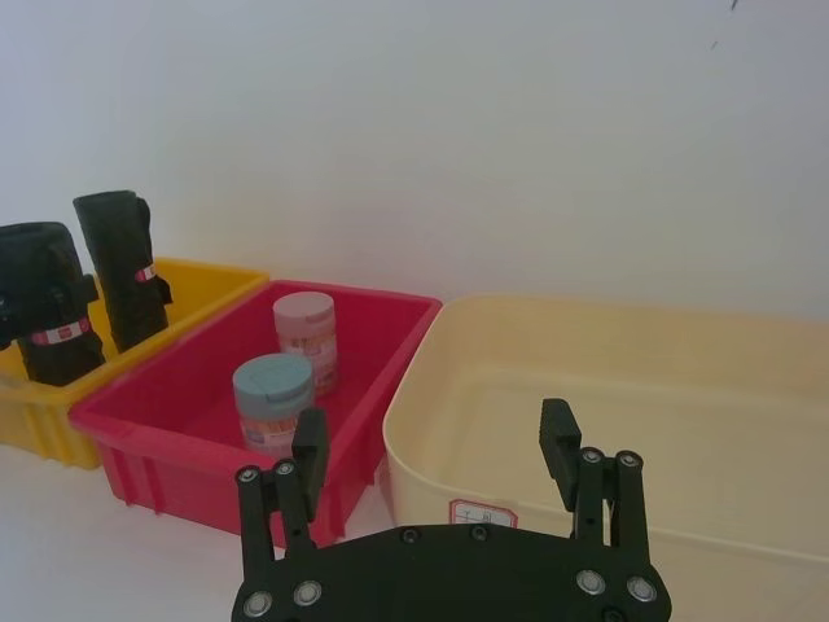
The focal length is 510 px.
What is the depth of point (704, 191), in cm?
41.9
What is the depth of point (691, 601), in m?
0.230
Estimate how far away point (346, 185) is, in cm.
51.4
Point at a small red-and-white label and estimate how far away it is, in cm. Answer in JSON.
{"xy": [461, 511], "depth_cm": 23.5}
